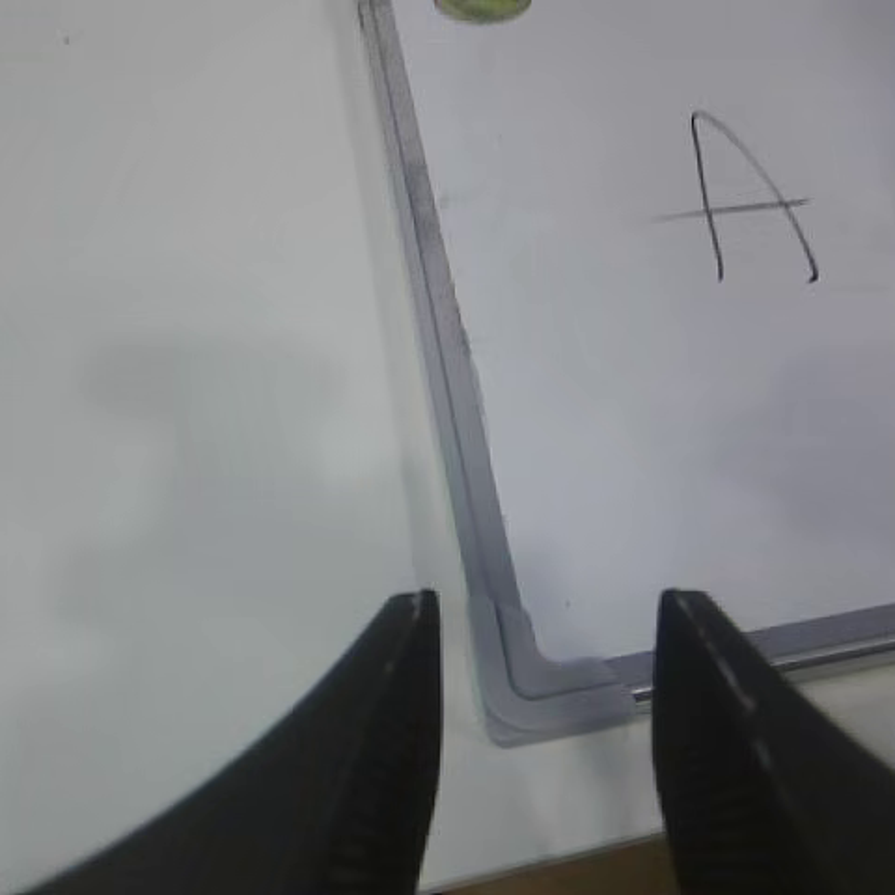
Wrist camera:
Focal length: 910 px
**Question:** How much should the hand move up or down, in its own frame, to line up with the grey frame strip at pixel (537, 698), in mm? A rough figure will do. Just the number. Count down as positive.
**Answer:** 138

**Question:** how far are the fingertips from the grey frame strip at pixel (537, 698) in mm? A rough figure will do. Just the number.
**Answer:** 218

